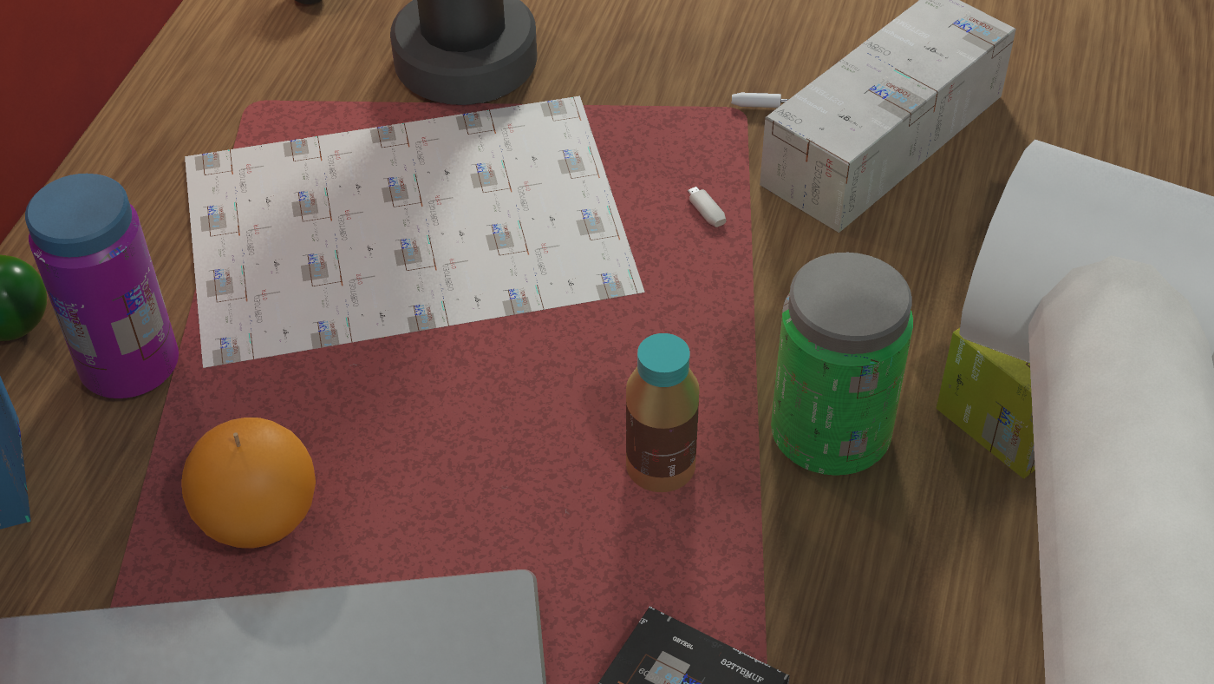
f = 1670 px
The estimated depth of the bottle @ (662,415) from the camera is 38.1 inches.
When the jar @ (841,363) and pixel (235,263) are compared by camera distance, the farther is pixel (235,263).
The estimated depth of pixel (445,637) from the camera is 37.1 inches.
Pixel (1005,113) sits 49.5 inches from the camera.
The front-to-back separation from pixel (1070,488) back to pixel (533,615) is 14.2 inches.
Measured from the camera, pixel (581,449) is 41.1 inches away.
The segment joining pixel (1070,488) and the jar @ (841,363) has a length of 14.3 inches.
